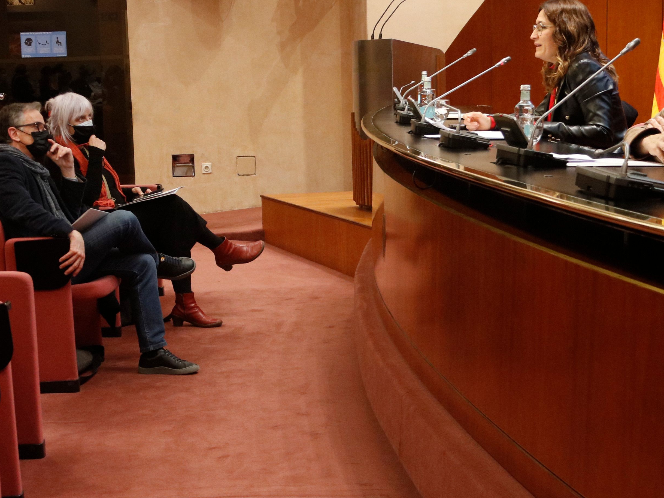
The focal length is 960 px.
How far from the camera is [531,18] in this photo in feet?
25.1

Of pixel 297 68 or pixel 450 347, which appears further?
pixel 297 68

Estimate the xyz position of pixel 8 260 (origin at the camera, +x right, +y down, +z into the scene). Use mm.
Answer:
(-1234, 41, 3589)

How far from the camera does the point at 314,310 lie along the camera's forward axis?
5054mm

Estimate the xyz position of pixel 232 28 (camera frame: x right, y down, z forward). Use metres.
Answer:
(-0.87, -1.93, 8.42)

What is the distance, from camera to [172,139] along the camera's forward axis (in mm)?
8543

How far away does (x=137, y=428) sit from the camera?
3.29 meters

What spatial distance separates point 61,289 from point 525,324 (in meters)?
2.11

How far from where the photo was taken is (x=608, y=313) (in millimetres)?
1720

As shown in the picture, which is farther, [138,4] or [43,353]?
[138,4]

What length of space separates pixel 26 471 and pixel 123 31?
21.7 feet

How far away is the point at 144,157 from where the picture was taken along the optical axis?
28.1 ft

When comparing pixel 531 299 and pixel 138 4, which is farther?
pixel 138 4

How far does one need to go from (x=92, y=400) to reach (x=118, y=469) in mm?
733

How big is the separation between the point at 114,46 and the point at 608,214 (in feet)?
25.6

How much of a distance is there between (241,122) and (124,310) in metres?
4.06

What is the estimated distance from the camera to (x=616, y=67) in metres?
7.42

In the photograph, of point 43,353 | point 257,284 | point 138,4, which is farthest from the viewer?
point 138,4

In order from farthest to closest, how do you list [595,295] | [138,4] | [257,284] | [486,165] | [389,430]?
[138,4], [257,284], [389,430], [486,165], [595,295]

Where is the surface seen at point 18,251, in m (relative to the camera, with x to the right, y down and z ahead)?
(-1.18, 0.01, 3.55)

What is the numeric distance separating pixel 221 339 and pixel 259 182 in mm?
4383

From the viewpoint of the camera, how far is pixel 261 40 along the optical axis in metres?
8.47

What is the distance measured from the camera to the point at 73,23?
878 cm
